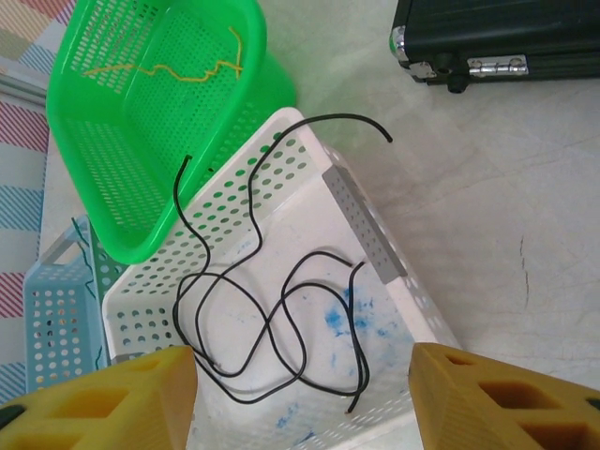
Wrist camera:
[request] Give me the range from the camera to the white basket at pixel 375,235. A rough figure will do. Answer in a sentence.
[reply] The white basket at pixel 375,235 sits about 0.21 m away.
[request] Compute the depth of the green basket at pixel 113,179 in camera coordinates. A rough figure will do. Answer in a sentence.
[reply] That's 0.44 m.
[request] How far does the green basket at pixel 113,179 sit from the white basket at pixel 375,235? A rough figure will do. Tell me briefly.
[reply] 0.35 m
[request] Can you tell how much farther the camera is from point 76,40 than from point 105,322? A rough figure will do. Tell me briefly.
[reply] Roughly 0.12 m farther from the camera.
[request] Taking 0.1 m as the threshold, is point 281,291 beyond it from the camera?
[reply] Yes.
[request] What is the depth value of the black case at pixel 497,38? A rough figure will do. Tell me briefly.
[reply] Roughly 0.20 m from the viewpoint.
